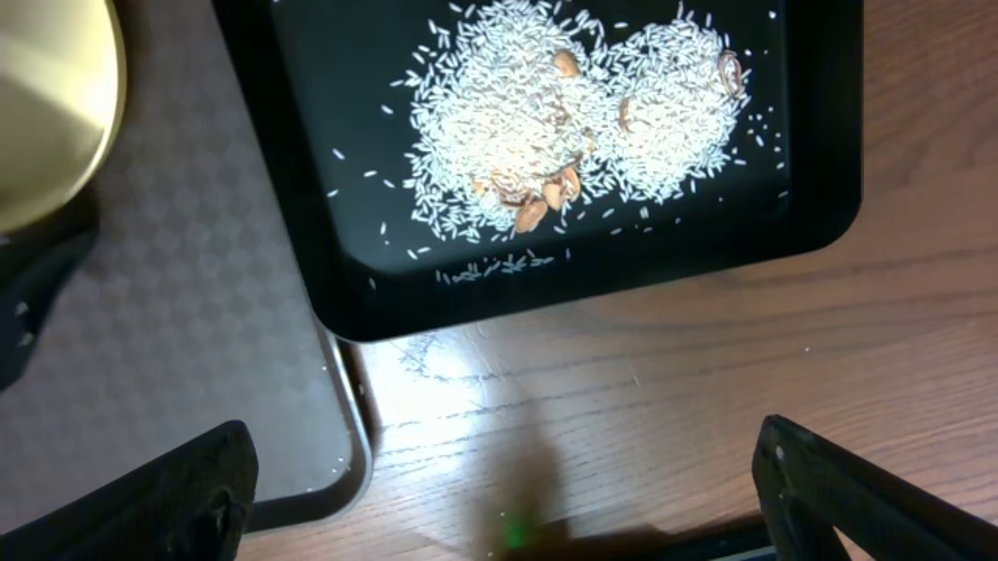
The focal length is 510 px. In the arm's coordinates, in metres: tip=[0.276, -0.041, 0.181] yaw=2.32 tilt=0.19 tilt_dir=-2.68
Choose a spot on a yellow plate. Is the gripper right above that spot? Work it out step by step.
Yellow plate: pixel (60, 33)
Spot straight below the gripper: (477, 256)
Error right in the picture: about -0.196 m
Error up in the picture: about 0.109 m
Picture right, in the arm's axes = (cos(yaw), sin(yaw)) = (cos(2.32), sin(2.32)) = (-0.681, 0.732)
Picture up, in the arm's axes = (-sin(yaw), cos(yaw)) = (-0.732, -0.681)
Move = error right * picture right + error up * picture up = -0.196 * (-0.681, 0.732) + 0.109 * (-0.732, -0.681) = (0.054, -0.218) m
Target = tip + move = (0.276, -0.041) + (0.054, -0.218) = (0.330, -0.259) m
Distance to move = sqrt(0.054^2 + (-0.218)^2) = 0.225 m
Lined up (within 0.02 m)? 0.225 >= 0.02, so no
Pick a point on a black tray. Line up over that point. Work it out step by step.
Black tray: pixel (320, 52)
Spot straight below the gripper: (477, 256)
Error right in the picture: about -0.077 m
Error up in the picture: about 0.103 m
Picture right, in the arm's axes = (cos(yaw), sin(yaw)) = (cos(2.32), sin(2.32)) = (-0.681, 0.732)
Picture up, in the arm's axes = (-sin(yaw), cos(yaw)) = (-0.732, -0.681)
Move = error right * picture right + error up * picture up = -0.077 * (-0.681, 0.732) + 0.103 * (-0.732, -0.681) = (-0.023, -0.127) m
Target = tip + move = (0.276, -0.041) + (-0.023, -0.127) = (0.253, -0.168) m
Distance to move = sqrt((-0.023)^2 + (-0.127)^2) = 0.129 m
Lined up to begin with (within 0.02 m)? 0.129 >= 0.02, so no
